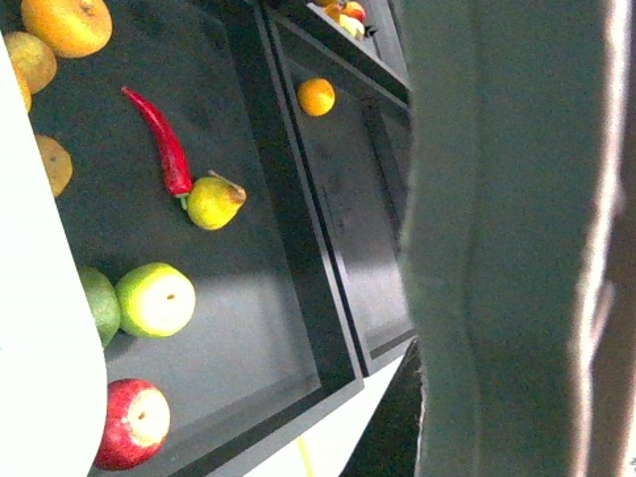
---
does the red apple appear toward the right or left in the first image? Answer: Left.
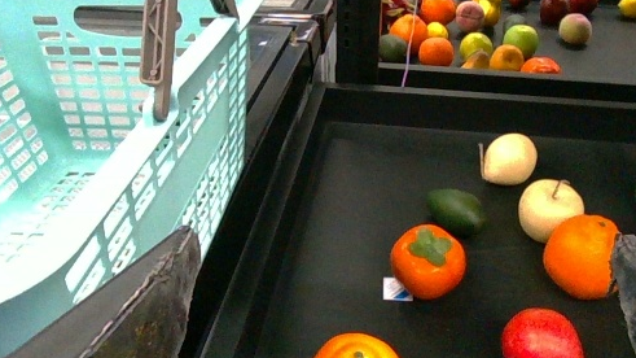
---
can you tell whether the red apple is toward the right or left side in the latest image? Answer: Right.
